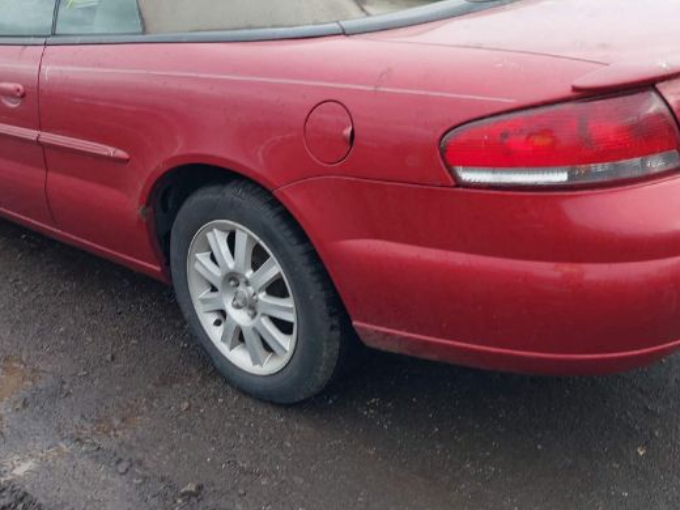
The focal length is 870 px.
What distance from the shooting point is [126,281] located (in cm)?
387

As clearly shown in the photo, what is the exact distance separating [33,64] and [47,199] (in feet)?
1.72

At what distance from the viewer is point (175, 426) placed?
9.20ft

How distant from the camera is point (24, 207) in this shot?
3572mm

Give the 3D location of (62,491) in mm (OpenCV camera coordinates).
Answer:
(-798, 676, 2535)

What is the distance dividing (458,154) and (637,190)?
43 cm

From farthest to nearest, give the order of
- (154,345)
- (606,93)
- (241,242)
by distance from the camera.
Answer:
(154,345), (241,242), (606,93)

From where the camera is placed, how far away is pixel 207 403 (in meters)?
2.93

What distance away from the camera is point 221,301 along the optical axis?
2.91m

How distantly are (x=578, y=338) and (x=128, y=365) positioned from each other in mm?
1707

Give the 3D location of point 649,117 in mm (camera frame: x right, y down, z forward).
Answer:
(734, -328, 2057)

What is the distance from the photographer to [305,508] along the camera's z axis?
2.43 metres

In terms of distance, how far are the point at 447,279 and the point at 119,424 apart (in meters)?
1.25

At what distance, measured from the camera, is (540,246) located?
209cm

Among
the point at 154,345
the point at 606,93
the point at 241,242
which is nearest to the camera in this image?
the point at 606,93

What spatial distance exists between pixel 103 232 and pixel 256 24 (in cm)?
104

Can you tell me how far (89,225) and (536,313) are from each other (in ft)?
5.99

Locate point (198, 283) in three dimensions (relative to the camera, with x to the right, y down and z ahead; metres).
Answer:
(-0.48, 0.09, 2.97)

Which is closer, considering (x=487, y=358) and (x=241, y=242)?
(x=487, y=358)

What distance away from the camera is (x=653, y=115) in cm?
206

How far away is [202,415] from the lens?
2863 mm

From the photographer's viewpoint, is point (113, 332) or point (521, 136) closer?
point (521, 136)

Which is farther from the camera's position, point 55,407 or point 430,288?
point 55,407
